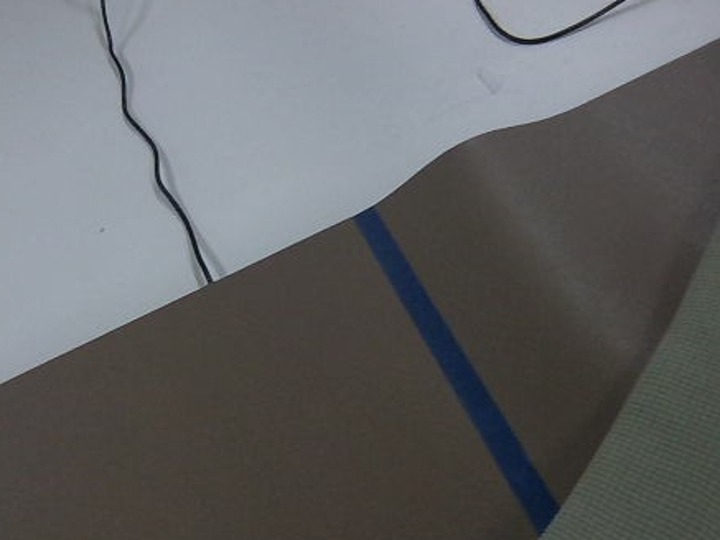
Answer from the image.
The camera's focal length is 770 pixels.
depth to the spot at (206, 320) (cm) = 30.8
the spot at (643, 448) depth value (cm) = 24.6
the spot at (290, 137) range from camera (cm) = 51.2
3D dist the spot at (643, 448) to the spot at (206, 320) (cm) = 16.9
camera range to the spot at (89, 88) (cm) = 58.6
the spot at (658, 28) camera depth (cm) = 50.5
